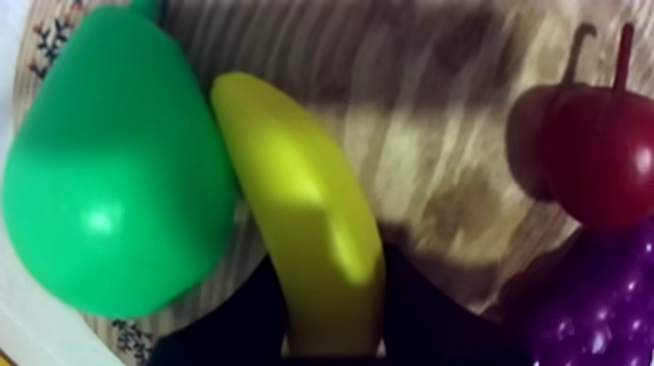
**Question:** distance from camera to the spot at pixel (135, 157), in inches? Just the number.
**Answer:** 2.8

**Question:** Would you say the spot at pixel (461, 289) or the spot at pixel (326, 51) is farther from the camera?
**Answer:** spot at pixel (461, 289)

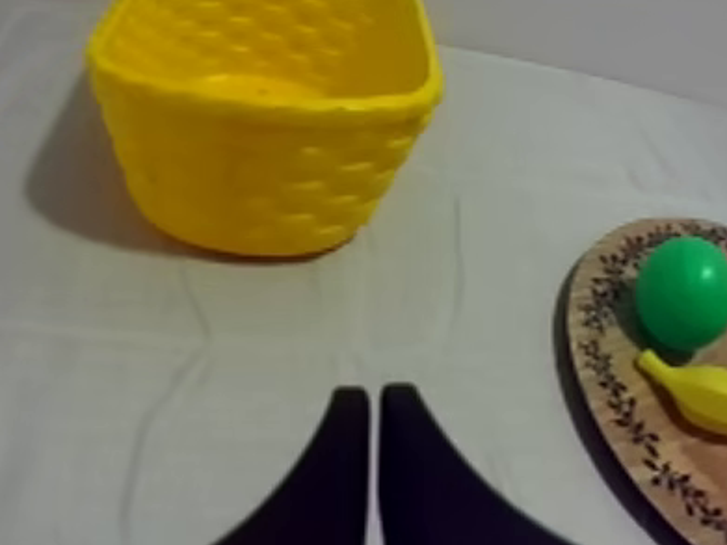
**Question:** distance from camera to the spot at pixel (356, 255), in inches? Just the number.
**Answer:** 17.4

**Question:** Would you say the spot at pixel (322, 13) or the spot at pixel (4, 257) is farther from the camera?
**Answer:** spot at pixel (322, 13)

